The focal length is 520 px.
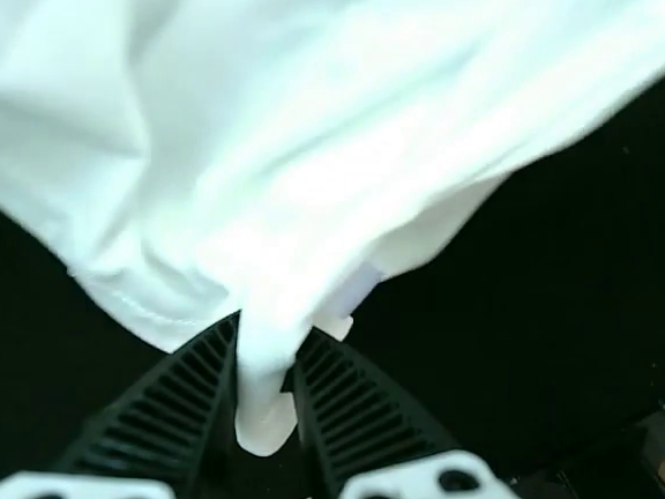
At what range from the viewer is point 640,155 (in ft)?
0.585

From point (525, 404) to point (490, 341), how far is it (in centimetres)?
3.5

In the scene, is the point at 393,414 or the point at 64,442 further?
the point at 64,442

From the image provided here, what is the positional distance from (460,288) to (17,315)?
0.534 ft

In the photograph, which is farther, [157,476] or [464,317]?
[464,317]

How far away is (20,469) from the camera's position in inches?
8.50

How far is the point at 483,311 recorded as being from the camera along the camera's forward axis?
0.653 ft

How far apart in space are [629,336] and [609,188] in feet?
0.208

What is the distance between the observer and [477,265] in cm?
19.2

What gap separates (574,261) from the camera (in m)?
0.193

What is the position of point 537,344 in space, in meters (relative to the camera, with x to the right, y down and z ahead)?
(0.079, 0.037, 0.206)

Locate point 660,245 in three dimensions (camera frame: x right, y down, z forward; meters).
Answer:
(0.117, -0.001, 0.193)

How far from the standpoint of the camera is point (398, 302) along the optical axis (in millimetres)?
196

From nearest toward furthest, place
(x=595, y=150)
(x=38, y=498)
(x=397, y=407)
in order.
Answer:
1. (x=38, y=498)
2. (x=397, y=407)
3. (x=595, y=150)

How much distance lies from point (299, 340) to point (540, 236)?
0.355 ft

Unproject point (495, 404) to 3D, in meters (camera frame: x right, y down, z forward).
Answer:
(0.066, 0.063, 0.216)

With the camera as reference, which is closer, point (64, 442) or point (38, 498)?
point (38, 498)

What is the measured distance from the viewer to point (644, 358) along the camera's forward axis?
214mm

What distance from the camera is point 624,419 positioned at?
22.8cm

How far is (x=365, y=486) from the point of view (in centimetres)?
7.7

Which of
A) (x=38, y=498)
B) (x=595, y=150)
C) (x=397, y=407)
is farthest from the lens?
(x=595, y=150)

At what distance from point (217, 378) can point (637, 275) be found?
6.48 inches

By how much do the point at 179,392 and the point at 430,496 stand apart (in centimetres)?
4.9
